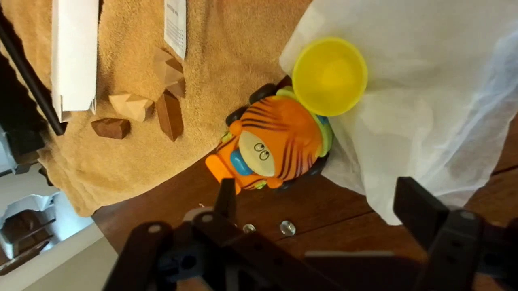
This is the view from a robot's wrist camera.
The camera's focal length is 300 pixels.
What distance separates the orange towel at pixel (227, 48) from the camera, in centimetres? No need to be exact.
31 cm
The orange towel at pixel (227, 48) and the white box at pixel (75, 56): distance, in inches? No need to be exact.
8 in
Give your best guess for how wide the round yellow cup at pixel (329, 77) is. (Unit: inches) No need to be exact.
2 in
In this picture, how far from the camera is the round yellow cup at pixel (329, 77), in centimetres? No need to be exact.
24 cm
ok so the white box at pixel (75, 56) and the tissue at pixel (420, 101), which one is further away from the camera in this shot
the white box
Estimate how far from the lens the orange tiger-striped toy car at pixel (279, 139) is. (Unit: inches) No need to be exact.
10 in
